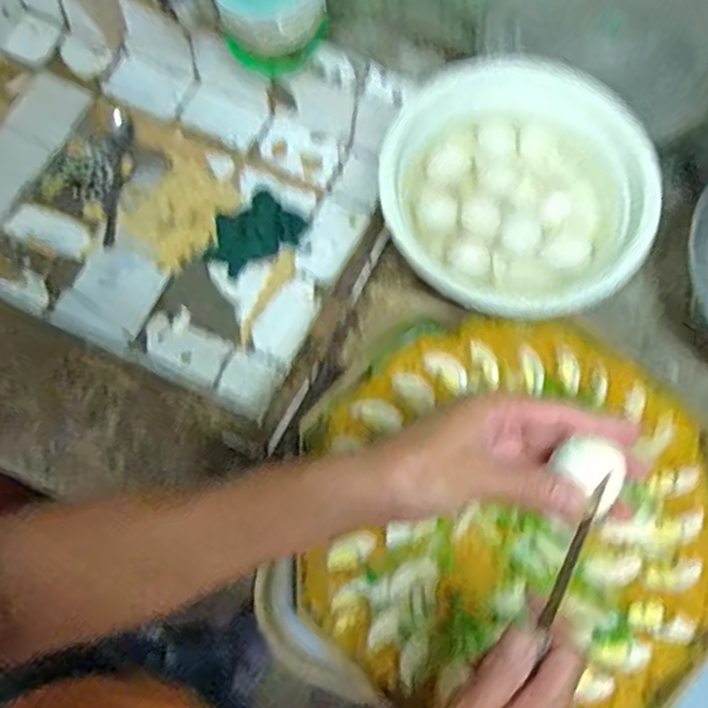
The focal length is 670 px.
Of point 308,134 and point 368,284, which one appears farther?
point 308,134

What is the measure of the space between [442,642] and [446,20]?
0.631m

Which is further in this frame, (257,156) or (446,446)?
(257,156)

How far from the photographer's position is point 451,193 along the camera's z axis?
64.7 centimetres

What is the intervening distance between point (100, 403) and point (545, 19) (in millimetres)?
570

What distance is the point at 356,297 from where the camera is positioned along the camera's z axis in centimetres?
68.5

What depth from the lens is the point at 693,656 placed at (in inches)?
20.85

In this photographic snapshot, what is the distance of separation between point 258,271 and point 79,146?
11.16 inches

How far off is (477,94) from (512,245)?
6.16 inches

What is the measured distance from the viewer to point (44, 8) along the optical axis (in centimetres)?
86.5

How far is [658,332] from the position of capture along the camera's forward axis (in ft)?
2.216

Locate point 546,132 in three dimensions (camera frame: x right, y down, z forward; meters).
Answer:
(0.196, -0.226, 0.684)

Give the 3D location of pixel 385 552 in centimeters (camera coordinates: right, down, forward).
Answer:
(2.6, 16.3, 55.1)

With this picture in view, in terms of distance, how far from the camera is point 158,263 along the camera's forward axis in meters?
0.793

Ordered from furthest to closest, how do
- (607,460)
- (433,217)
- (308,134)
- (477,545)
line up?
(308,134)
(433,217)
(477,545)
(607,460)

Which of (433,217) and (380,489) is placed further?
(433,217)

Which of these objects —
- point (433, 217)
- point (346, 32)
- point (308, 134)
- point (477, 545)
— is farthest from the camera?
point (308, 134)

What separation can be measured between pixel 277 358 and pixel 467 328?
0.243 meters

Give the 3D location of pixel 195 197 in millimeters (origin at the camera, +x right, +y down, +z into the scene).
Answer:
(-194, -192, 821)

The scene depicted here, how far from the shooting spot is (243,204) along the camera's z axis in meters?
0.811

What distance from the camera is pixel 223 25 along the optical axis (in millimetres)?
726

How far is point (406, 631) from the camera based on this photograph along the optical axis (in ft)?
1.751

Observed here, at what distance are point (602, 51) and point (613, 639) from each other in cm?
54.0
